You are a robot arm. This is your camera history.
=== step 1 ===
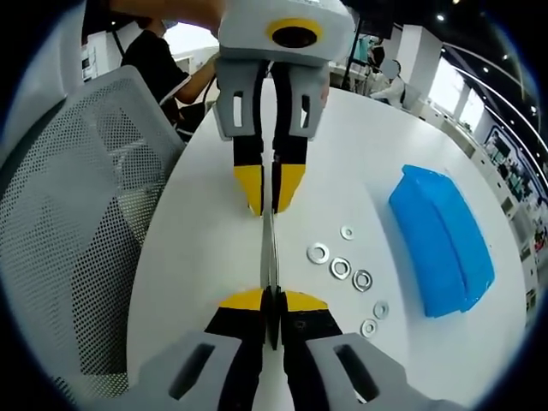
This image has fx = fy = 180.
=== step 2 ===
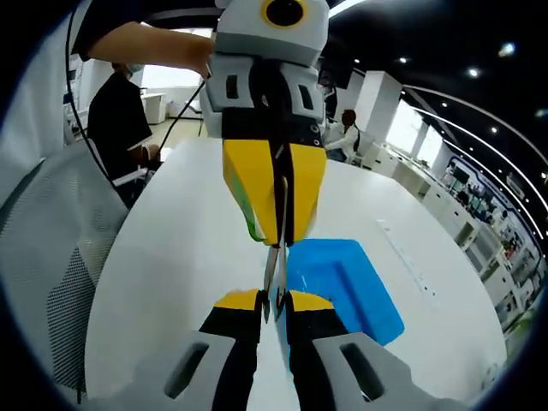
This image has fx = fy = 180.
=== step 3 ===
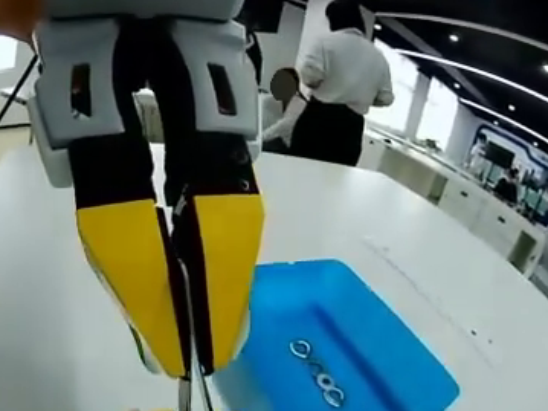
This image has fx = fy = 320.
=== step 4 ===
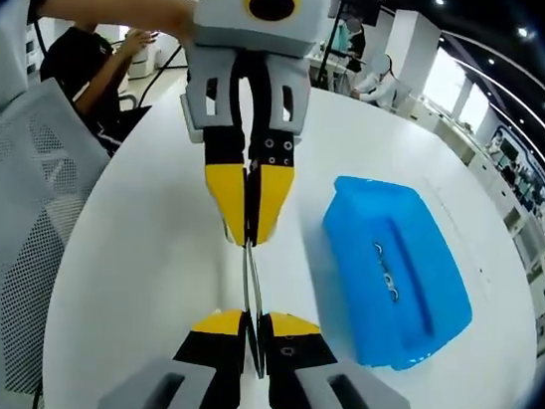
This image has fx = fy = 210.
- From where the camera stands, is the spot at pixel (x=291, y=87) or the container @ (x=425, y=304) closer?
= spot at pixel (x=291, y=87)
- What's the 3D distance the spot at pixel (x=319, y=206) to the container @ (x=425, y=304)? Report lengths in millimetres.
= 167
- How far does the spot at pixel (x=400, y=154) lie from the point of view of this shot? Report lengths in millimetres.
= 416
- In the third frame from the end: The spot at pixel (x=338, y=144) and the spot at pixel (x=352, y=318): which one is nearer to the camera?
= spot at pixel (x=352, y=318)
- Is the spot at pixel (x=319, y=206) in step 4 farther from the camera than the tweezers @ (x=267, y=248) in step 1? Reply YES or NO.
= YES
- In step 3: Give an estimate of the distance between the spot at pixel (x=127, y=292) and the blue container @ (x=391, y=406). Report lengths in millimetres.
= 240
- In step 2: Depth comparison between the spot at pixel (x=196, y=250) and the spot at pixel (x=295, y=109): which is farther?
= spot at pixel (x=196, y=250)
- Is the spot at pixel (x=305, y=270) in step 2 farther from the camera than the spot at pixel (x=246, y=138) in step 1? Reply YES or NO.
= YES
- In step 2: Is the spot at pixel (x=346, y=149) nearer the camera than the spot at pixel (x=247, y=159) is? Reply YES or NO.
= NO
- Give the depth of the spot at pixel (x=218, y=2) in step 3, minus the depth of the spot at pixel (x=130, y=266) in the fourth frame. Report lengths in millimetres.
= -30
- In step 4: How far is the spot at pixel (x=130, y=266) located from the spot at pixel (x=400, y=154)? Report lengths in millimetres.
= 526
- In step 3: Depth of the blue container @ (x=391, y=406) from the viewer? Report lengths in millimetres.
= 213
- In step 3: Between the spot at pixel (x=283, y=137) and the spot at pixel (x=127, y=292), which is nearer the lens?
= spot at pixel (x=127, y=292)
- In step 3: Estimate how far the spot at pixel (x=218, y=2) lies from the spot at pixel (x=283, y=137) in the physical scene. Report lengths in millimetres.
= 2235
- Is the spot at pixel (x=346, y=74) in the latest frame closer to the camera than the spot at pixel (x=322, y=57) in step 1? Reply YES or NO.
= NO
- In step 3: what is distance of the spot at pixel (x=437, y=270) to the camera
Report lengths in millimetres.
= 513
